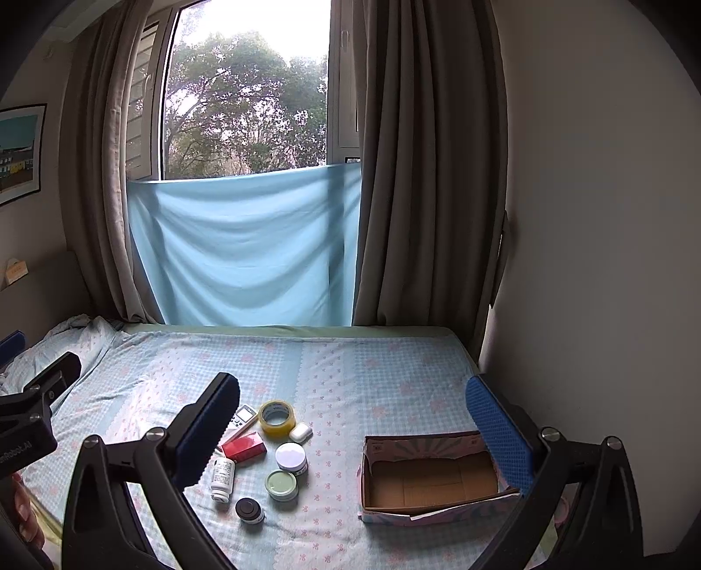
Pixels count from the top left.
Operator: Identify whichever of the open cardboard box seen at (432, 479) and the bed seen at (351, 364) lies farther from the camera.
(a) the bed (b) the open cardboard box
Robot: a
Operator: Need the closer of the blue cloth seen at (246, 250) and the point at (441, 88) to the camera.
(a) the point at (441, 88) (b) the blue cloth seen at (246, 250)
Robot: a
Operator: Give an estimate of the distance between the open cardboard box seen at (432, 479) and the blue cloth seen at (246, 250).
(a) 112.7 cm (b) 813.7 cm (c) 217.8 cm (d) 421.0 cm
Robot: a
Operator: How much distance separates the camera from the point at (361, 198)?
(a) 91.0 cm (b) 48.1 cm
Robot: a
Operator: Please tell me the depth of the point at (455, 427) as seen from the camera.
(a) 213.1 cm (b) 114.8 cm (c) 61.9 cm
Robot: c
